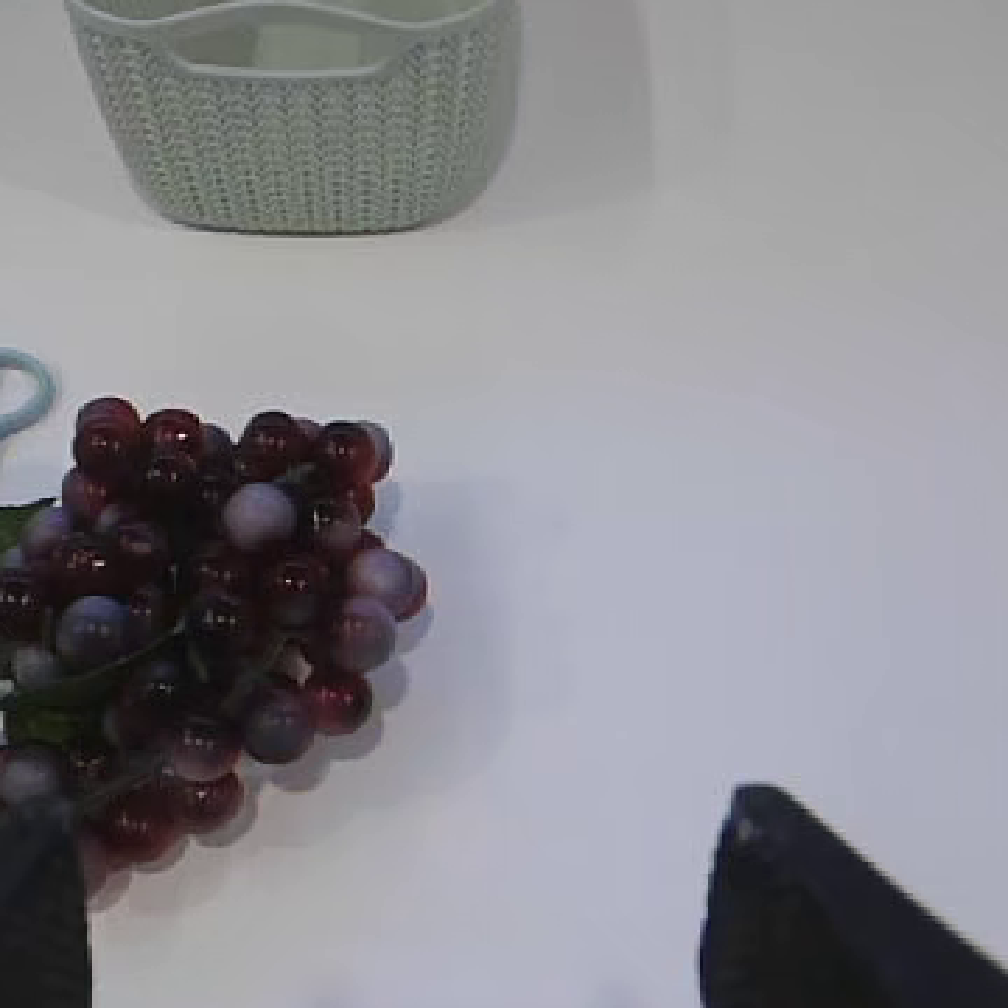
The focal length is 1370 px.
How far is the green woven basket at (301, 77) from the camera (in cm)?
47.1
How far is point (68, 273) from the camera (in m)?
0.50
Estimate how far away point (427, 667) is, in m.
0.40
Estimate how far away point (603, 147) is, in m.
0.55
